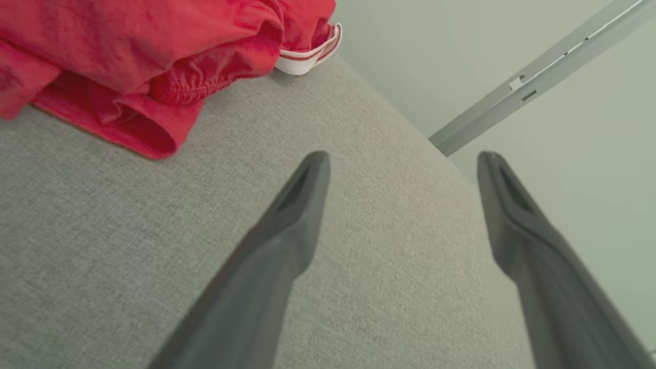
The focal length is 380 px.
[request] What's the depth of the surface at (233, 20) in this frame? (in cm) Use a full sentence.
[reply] The z-distance from the camera to the surface at (233, 20) is 21.2 cm.
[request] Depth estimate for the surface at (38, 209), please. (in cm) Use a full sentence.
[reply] The camera is separated from the surface at (38, 209) by 18.6 cm.
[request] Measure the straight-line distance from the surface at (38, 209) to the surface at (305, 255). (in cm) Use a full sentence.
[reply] The direct distance between the surface at (38, 209) and the surface at (305, 255) works out to 15.8 cm.
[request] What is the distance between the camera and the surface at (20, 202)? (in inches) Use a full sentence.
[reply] The surface at (20, 202) appears at a camera distance of 7.2 in.
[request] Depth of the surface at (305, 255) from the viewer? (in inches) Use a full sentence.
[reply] In this image, the depth of the surface at (305, 255) is roughly 3.5 in.
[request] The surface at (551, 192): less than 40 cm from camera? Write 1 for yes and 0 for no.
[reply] 0
